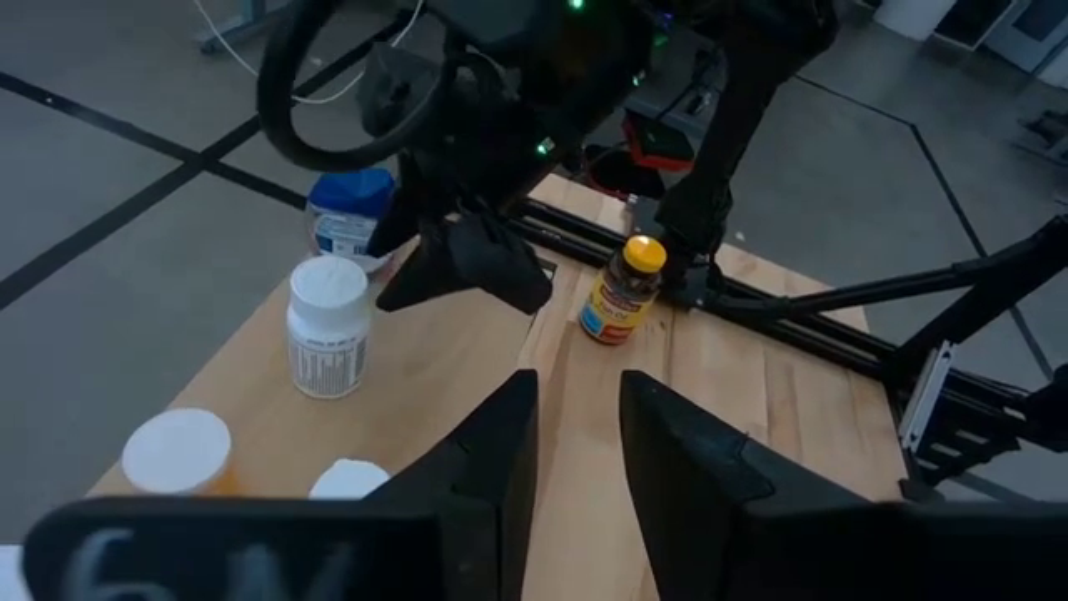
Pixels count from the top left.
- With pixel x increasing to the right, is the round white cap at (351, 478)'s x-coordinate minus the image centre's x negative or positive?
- negative
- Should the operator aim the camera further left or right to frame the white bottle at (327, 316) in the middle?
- left
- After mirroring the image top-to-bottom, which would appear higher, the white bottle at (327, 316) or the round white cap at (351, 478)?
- the round white cap
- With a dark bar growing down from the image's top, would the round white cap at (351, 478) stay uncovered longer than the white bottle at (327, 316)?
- yes
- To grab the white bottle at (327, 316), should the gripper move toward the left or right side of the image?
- left
